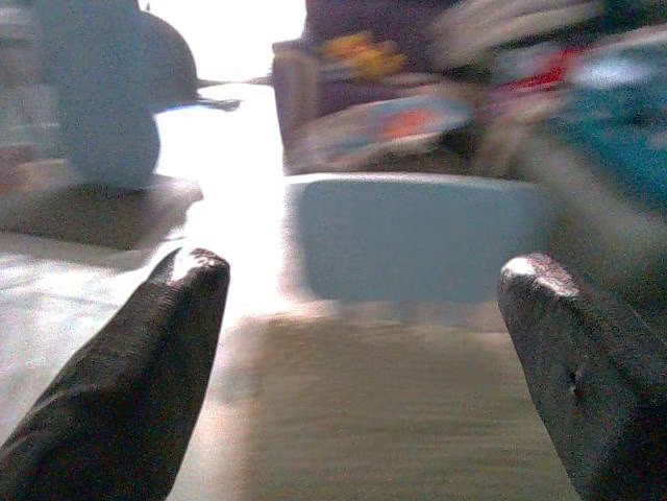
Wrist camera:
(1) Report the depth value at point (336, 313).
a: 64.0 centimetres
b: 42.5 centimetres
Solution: a
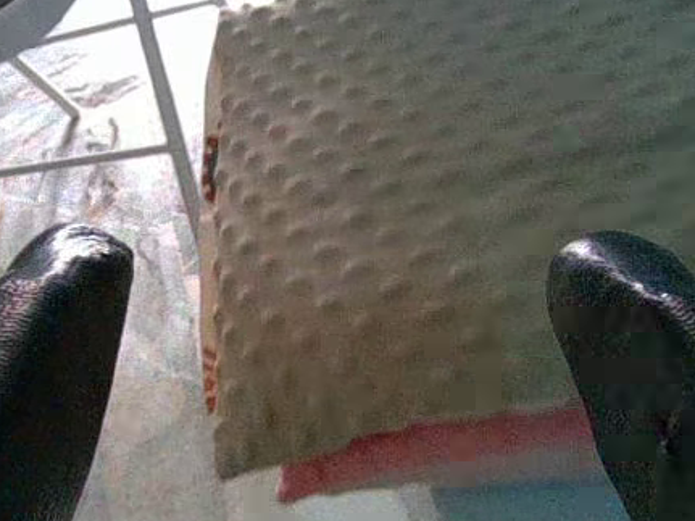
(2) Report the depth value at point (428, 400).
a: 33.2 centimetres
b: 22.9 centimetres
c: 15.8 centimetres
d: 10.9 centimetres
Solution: b
